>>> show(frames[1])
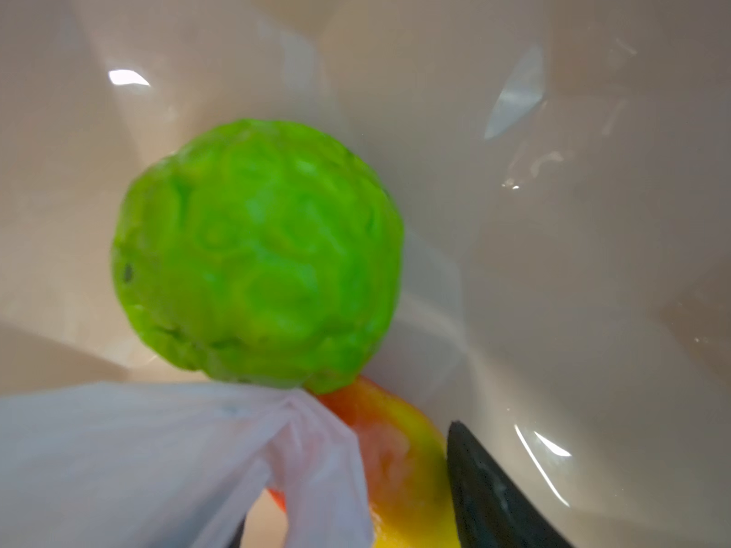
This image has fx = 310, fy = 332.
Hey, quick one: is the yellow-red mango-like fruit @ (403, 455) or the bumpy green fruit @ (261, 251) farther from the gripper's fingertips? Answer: the bumpy green fruit
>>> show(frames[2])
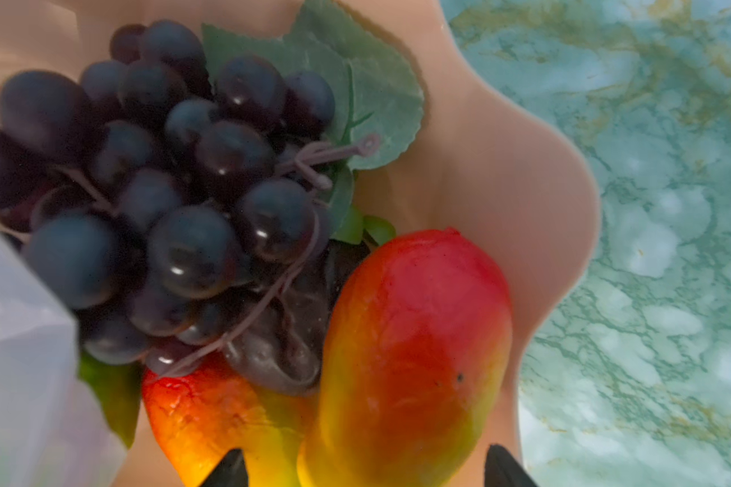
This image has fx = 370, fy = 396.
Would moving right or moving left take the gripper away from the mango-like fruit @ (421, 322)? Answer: left
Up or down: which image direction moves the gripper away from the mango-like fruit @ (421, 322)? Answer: down
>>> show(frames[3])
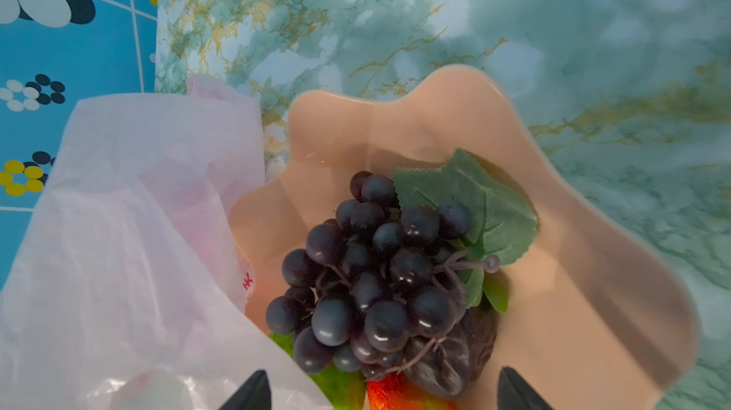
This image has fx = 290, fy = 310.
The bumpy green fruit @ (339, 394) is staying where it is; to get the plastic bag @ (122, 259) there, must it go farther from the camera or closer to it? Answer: farther
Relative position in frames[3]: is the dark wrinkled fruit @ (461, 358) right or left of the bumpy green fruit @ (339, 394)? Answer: right
